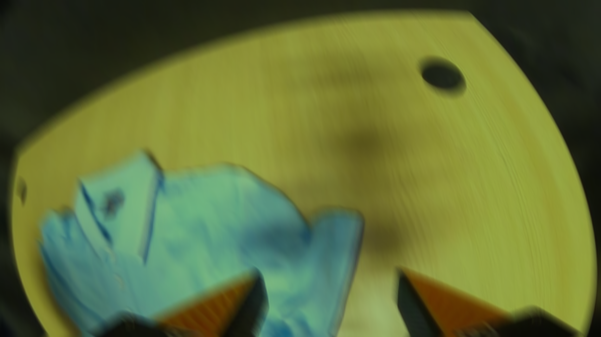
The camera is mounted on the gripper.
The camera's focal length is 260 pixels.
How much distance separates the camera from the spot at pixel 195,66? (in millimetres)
307 mm

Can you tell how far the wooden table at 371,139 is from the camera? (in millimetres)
220 mm

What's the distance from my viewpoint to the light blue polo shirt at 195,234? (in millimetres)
215 mm

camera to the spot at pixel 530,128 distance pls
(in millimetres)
193 mm

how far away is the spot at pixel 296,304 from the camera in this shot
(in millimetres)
178 mm

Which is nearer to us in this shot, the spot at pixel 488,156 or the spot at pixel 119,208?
The spot at pixel 488,156

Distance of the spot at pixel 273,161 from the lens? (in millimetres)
229 mm

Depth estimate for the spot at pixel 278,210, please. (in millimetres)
211 mm

